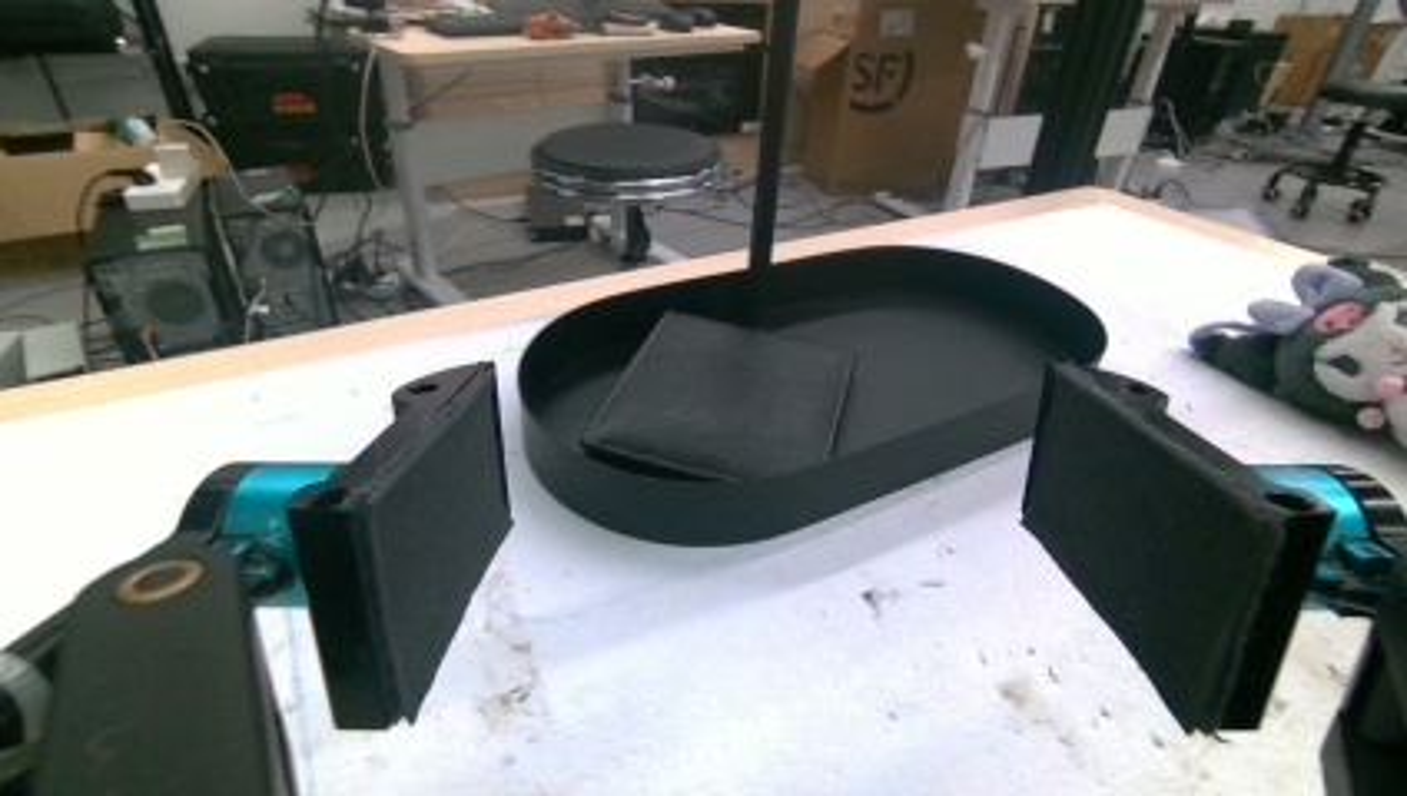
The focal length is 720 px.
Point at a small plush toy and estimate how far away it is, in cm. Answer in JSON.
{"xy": [1315, 353], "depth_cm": 33.9}
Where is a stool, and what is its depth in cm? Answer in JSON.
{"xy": [628, 164], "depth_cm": 110.6}
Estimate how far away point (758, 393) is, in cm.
32.6
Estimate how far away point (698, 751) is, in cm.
19.7
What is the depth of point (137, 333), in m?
1.210
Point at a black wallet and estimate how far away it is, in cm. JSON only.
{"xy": [725, 402], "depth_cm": 31.8}
